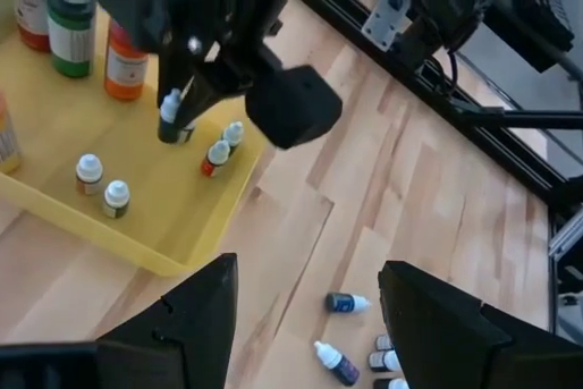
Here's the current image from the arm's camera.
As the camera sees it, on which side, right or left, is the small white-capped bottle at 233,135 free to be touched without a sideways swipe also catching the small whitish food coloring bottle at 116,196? right
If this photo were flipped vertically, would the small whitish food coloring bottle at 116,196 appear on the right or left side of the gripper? left
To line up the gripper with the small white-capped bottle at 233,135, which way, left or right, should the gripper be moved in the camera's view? left
